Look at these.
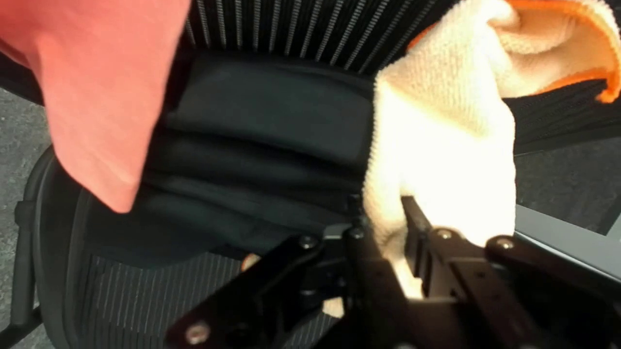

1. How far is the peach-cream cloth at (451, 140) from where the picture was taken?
~16.5 centimetres
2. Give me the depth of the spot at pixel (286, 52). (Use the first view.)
~20.0 centimetres
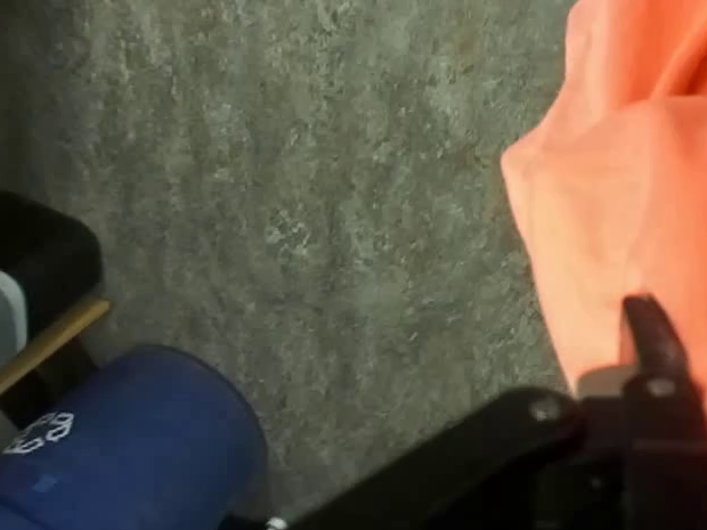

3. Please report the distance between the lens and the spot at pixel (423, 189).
~159.8 centimetres
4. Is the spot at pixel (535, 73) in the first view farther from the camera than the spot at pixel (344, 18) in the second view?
No
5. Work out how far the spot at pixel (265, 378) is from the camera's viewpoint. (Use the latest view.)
~214.4 centimetres
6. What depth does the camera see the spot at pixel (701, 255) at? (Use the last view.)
~13.6 centimetres
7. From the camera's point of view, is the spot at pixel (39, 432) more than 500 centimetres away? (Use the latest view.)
No
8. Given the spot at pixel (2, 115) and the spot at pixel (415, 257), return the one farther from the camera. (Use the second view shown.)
The spot at pixel (2, 115)
